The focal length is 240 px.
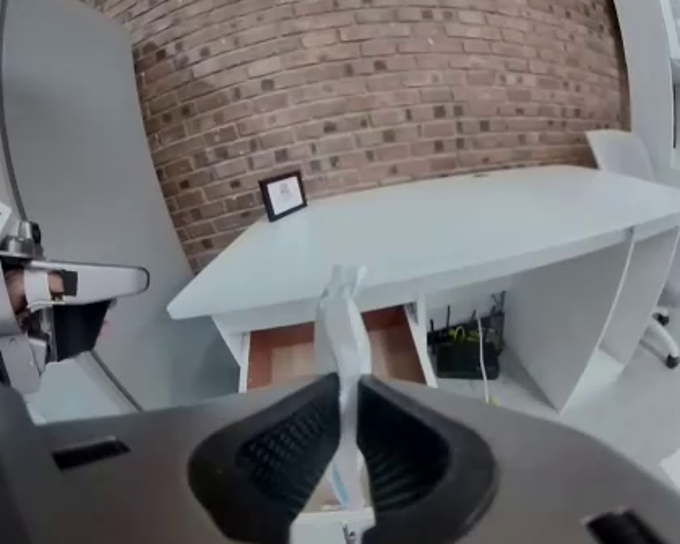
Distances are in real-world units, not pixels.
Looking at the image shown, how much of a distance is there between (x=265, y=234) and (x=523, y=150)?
1.02m

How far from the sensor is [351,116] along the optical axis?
2.300ft

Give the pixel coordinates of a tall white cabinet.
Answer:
(658, 82)

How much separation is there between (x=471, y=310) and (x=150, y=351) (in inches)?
44.69

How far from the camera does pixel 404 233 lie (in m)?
0.40

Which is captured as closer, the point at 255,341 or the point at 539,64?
the point at 255,341

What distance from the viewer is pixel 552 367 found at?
65.4 cm

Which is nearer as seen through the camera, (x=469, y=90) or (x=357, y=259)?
(x=357, y=259)

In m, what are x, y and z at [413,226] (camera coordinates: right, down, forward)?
(0.131, -0.081, 0.420)

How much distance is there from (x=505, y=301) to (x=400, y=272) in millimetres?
873

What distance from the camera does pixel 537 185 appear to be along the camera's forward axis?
1.733 feet

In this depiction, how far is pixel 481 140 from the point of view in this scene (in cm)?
74.8

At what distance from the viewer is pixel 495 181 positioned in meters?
0.64

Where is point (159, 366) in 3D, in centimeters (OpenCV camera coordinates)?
(-49.1, 26.2, 57.4)

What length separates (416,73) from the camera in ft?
2.10

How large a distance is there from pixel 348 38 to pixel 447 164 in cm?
55.3

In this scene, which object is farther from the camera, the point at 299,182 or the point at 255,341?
the point at 299,182

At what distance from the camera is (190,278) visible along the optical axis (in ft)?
2.70
